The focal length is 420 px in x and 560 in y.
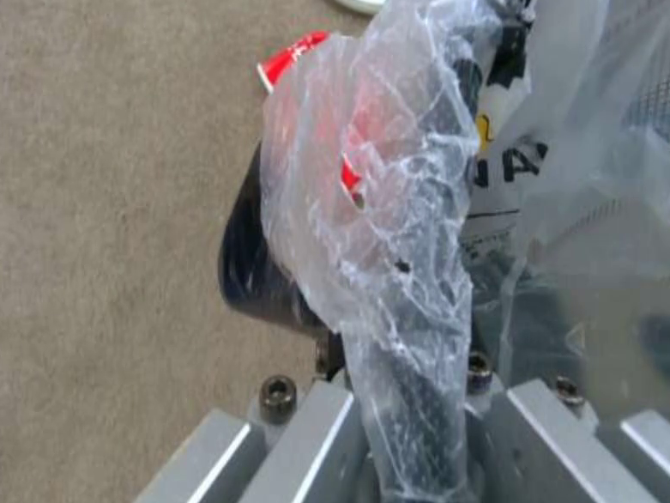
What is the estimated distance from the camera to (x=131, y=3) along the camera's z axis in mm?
487

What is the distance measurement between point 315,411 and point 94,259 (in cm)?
39.3

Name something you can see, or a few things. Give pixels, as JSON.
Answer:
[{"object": "bag", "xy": [386, 242]}]

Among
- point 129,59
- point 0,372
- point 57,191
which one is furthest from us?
point 129,59

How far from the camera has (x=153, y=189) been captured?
1.432 feet

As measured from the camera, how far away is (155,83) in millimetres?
467

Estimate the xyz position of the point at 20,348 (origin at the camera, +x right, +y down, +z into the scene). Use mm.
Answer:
(-278, 64, 379)

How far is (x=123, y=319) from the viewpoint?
399 mm

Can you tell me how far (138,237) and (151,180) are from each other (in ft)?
0.156

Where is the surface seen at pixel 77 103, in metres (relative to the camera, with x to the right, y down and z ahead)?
(-0.265, -0.115, 0.447)

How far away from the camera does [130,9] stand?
1.593 ft

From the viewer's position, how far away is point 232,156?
46.0cm

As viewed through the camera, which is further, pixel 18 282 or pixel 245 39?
pixel 245 39

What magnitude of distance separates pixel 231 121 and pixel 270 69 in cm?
6.2

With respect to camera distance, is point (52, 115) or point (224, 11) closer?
point (52, 115)

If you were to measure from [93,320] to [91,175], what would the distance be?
112mm

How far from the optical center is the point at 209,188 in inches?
17.57

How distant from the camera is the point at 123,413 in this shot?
378mm
